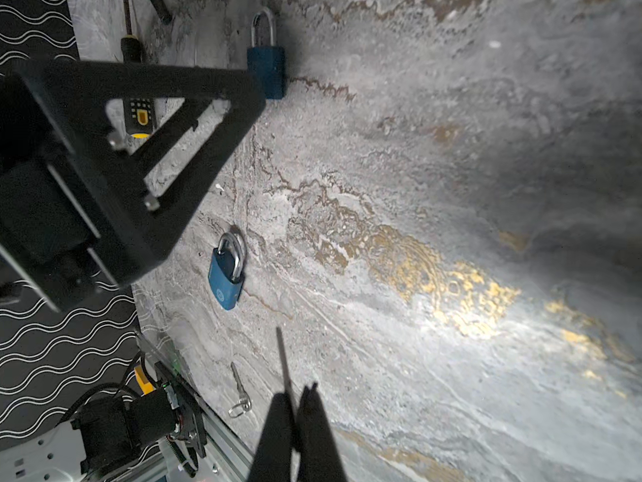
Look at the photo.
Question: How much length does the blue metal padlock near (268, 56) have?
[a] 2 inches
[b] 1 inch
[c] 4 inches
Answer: [a]

